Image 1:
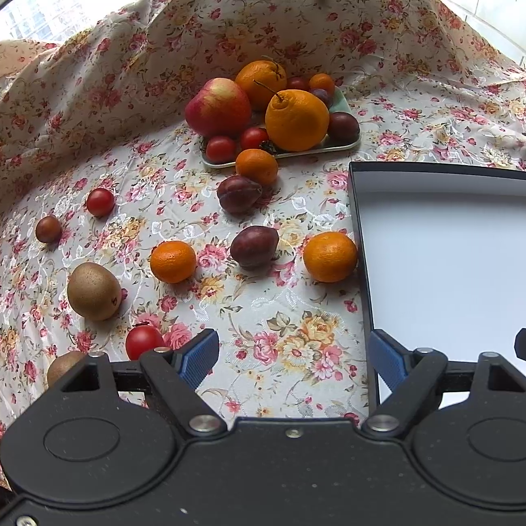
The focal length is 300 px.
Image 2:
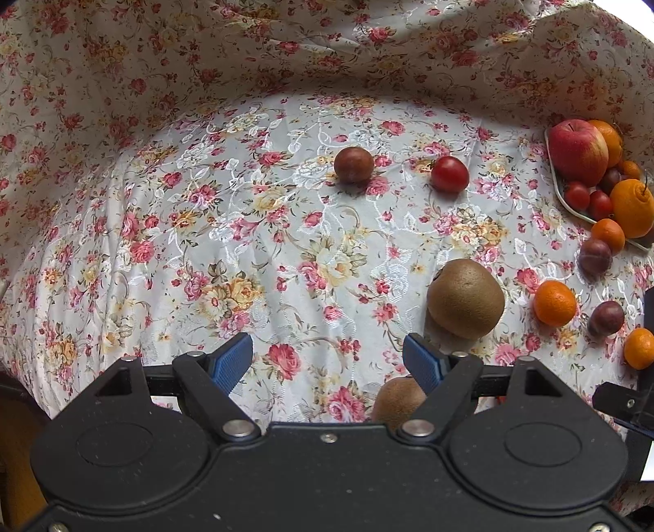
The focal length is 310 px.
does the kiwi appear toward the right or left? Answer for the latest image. Right
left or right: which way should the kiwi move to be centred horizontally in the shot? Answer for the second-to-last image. Right
